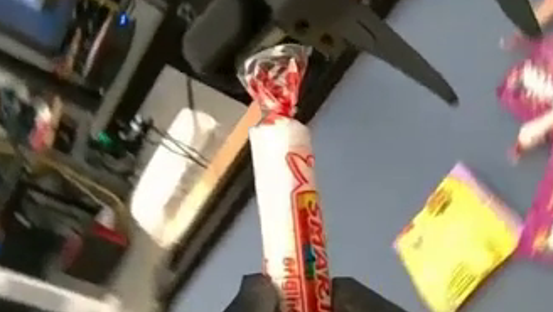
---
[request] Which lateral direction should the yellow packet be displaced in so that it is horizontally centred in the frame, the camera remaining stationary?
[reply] left
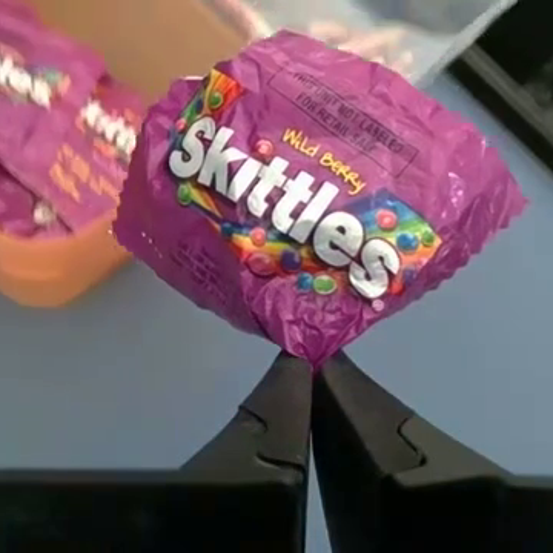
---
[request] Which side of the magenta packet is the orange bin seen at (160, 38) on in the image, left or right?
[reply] left
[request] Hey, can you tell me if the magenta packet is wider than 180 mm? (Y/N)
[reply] N
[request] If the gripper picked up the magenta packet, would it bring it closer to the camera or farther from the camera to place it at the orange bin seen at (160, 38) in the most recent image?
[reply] farther
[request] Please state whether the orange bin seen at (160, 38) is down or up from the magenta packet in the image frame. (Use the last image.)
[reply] up
